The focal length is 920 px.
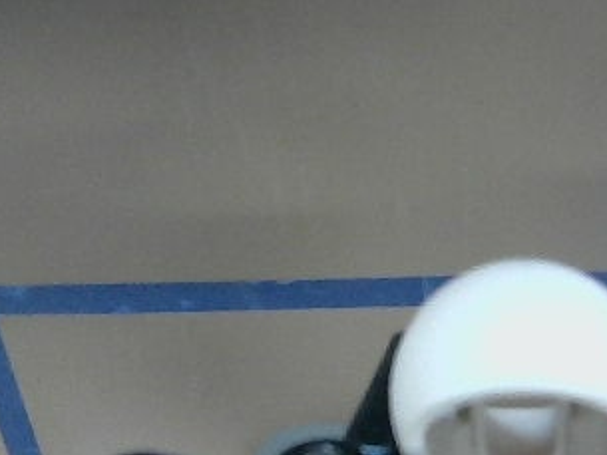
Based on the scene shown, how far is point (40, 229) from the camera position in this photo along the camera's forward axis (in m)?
0.247

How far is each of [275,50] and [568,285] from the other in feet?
0.348

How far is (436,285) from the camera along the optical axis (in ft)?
0.781

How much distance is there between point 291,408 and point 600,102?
0.395ft

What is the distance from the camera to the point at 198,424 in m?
0.270

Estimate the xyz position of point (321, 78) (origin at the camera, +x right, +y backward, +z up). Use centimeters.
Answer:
(0.4, -21.6, 3.5)

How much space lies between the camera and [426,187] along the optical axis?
22.5cm

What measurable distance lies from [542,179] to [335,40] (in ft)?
0.198

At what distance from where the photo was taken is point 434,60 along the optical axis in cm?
20.9

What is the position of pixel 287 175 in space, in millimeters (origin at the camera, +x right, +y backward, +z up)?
(-4, -230, 13)

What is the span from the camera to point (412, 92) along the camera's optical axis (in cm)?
21.4

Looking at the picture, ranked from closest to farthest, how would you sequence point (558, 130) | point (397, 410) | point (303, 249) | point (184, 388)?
point (397, 410) < point (558, 130) < point (303, 249) < point (184, 388)

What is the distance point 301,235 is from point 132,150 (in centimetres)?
4.6

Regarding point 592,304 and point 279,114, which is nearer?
point 592,304

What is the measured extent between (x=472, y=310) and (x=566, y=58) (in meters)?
0.096

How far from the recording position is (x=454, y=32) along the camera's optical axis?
20.5 centimetres

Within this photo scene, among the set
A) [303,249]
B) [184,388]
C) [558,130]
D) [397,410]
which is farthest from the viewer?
[184,388]

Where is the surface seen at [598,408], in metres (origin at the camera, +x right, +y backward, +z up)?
(0.040, -0.124, -0.025)

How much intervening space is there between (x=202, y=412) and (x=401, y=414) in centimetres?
15.0

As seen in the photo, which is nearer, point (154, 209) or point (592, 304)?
point (592, 304)

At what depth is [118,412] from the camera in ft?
0.895

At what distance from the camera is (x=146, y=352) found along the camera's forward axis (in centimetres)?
26.2

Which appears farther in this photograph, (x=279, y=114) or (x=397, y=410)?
(x=279, y=114)
